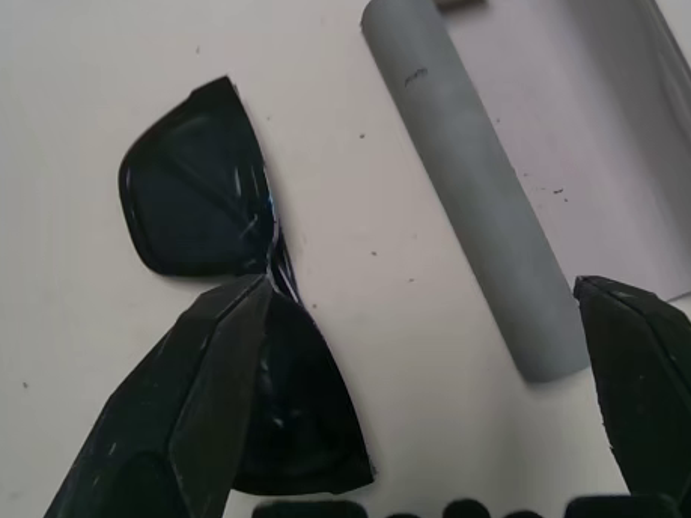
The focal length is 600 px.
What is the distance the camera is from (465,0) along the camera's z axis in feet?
0.769

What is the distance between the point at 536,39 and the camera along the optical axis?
0.238m

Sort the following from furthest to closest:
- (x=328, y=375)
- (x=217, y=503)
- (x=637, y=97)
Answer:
1. (x=637, y=97)
2. (x=328, y=375)
3. (x=217, y=503)

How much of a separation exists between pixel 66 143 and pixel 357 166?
0.327ft

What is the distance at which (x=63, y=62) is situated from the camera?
203 millimetres

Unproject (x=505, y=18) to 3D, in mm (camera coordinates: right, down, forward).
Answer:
(65, -98, 237)

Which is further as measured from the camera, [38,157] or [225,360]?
[38,157]

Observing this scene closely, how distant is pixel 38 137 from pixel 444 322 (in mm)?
153

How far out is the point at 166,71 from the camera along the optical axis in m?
0.210

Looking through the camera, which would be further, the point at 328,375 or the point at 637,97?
the point at 637,97

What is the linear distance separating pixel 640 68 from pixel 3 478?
255mm

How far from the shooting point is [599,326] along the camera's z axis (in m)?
0.113

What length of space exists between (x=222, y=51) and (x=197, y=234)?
71 mm

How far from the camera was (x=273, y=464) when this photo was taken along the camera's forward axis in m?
0.182

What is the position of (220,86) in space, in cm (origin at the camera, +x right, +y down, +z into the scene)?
(-4.1, -5.7, 19.6)

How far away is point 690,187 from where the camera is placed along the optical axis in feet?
0.700

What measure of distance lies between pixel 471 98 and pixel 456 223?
4.4cm

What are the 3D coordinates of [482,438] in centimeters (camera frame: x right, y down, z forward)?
(4.9, 6.4, 21.0)

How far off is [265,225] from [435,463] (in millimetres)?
101

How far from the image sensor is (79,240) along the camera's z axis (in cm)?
19.5

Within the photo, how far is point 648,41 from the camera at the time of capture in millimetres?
207

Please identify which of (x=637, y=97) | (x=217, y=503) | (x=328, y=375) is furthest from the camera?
(x=637, y=97)

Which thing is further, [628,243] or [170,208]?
[628,243]
